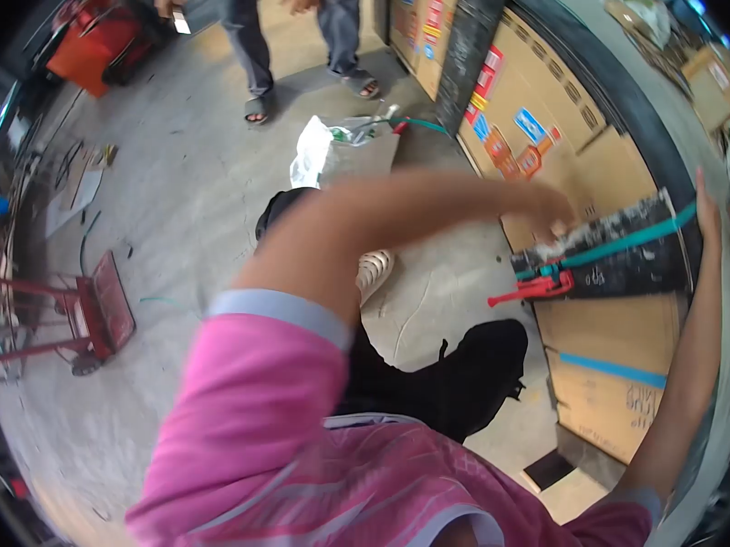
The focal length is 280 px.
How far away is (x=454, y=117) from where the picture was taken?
72.8 cm

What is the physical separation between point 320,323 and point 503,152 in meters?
0.667

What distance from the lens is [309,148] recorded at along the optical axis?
0.828 meters

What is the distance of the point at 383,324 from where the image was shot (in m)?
0.791

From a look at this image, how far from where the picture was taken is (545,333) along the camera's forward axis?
67.1 cm

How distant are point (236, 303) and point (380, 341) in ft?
2.156

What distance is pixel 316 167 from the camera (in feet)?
2.747

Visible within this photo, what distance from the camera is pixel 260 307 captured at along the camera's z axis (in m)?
0.165

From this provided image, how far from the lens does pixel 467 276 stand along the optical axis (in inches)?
31.41

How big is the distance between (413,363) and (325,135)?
751mm

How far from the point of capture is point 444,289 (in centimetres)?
79.6

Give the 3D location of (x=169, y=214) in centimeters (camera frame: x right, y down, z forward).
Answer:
(-77.0, -23.7, 89.2)

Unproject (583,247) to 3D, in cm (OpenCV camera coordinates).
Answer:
(42.9, -5.4, 42.7)

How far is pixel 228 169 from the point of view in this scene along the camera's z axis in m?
0.890

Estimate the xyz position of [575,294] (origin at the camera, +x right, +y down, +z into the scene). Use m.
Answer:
(0.474, 0.045, 0.500)

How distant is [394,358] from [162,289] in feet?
2.812
